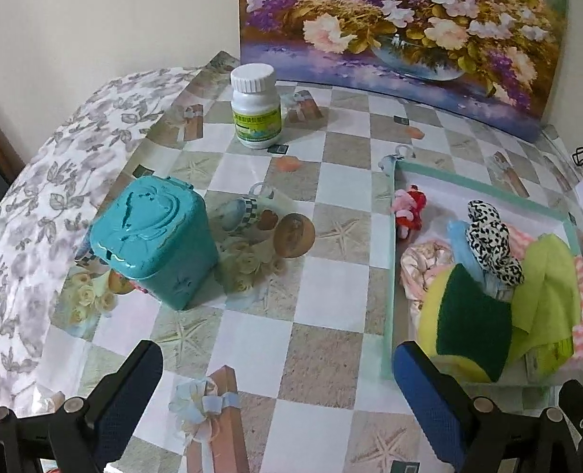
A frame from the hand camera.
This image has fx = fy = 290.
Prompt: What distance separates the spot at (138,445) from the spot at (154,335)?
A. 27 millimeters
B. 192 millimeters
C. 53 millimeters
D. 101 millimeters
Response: D

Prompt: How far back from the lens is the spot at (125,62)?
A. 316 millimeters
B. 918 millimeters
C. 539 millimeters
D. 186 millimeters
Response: C

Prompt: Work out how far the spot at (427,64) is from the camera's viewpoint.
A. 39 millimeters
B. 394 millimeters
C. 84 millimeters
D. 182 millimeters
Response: B

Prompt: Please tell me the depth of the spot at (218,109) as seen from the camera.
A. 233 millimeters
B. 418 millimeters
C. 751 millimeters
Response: B

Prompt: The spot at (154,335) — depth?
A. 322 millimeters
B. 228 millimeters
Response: B

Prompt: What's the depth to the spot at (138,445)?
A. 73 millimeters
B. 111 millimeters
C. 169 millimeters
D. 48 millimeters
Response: C

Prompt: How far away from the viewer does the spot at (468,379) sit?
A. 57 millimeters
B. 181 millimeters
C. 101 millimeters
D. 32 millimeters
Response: B

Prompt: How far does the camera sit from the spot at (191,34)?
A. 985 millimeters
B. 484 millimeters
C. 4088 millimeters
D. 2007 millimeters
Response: B

